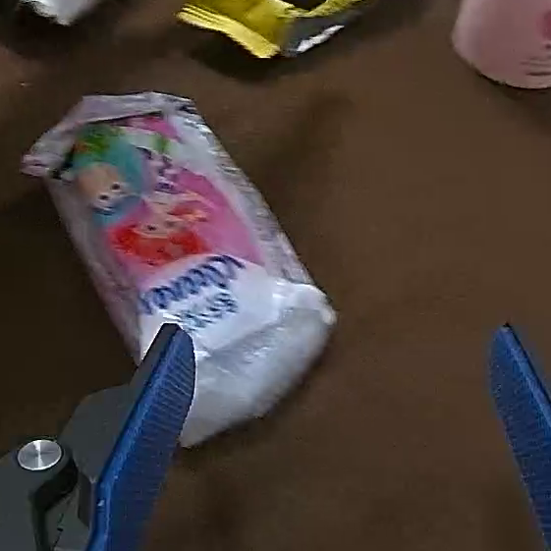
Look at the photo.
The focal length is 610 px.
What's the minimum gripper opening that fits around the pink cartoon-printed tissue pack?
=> 2.1 inches
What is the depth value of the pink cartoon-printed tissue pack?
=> 6.0 inches
